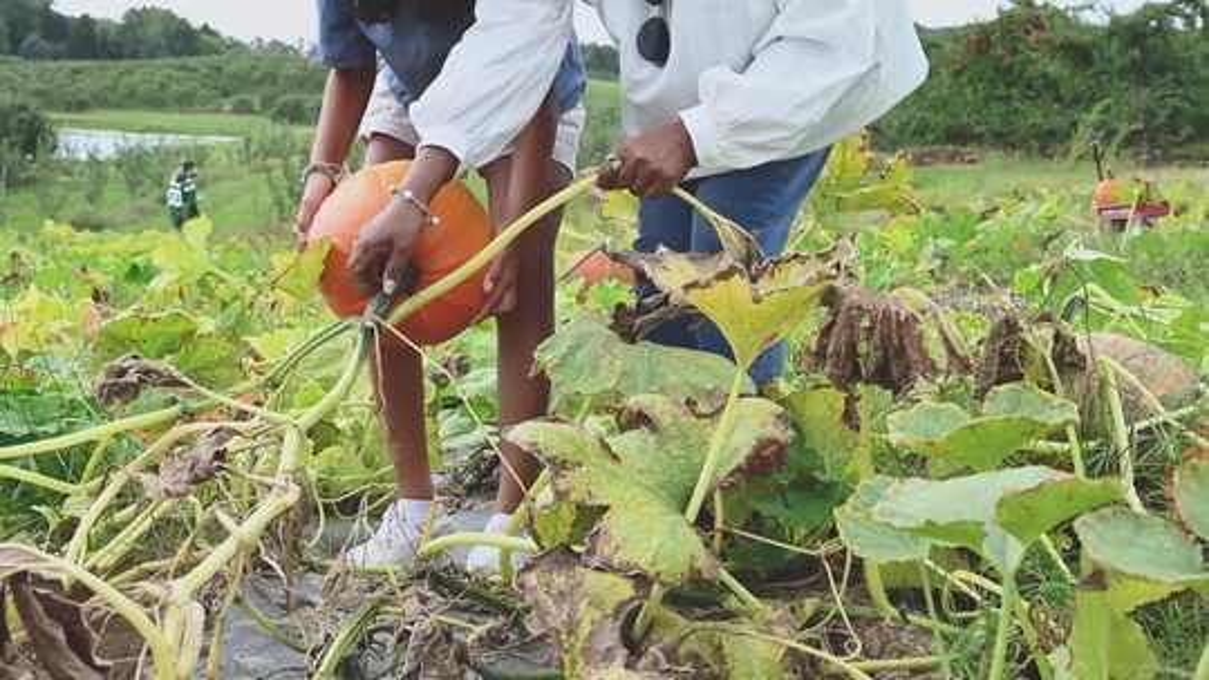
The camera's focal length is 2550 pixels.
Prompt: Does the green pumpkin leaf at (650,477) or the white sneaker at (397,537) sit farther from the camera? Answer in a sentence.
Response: The white sneaker sits farther back.

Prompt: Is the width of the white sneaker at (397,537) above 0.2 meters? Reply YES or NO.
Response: NO

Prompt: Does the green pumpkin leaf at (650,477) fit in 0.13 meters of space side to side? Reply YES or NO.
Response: NO

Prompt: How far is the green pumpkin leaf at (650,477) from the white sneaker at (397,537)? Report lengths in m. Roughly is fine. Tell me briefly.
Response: About 1.0 meters, straight-line.

